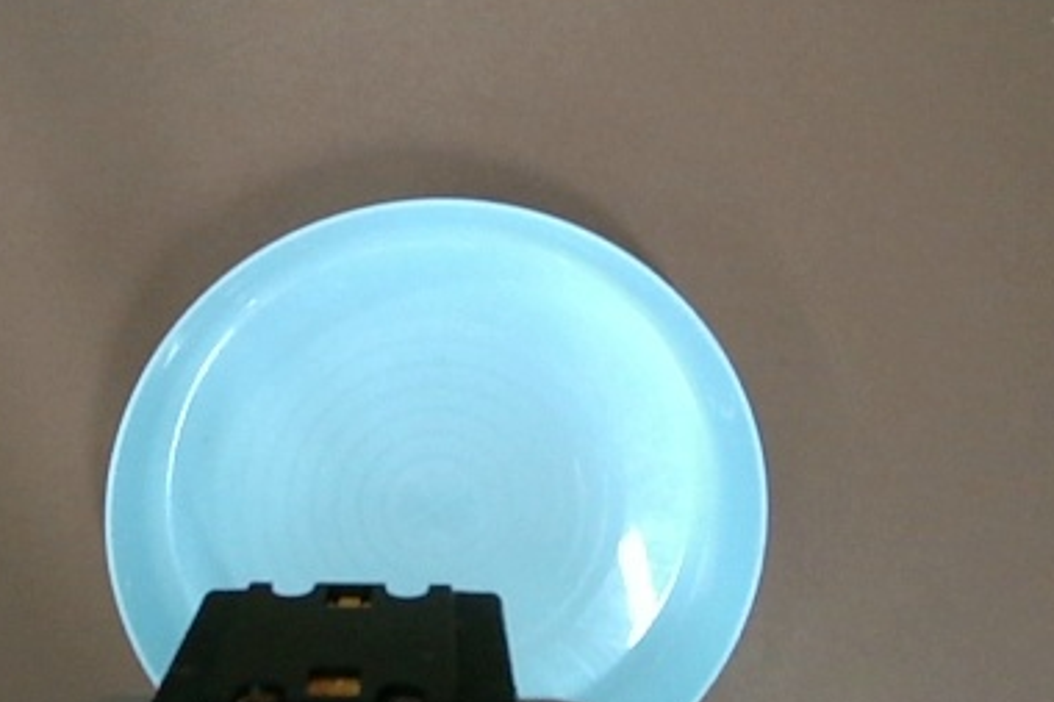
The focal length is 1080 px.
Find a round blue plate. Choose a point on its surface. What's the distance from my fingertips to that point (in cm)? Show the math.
Where the fingertips would meet: pixel (349, 693), depth ≈ 16.4 cm
Round blue plate: pixel (428, 392), depth ≈ 30.8 cm
Ahead = object depth − fingertip depth = 30.8 − 16.4 = 14.4 cm
Right of the fingertips ≈ 1.4 cm
Down from the fingertips ≈ -3.2 cm
Distance = √(ahead² + right² + down²) = √(14.4² + 1.4² + (-3.2)²) = 14.8 cm
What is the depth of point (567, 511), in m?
0.31
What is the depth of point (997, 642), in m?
0.34
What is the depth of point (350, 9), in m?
0.30
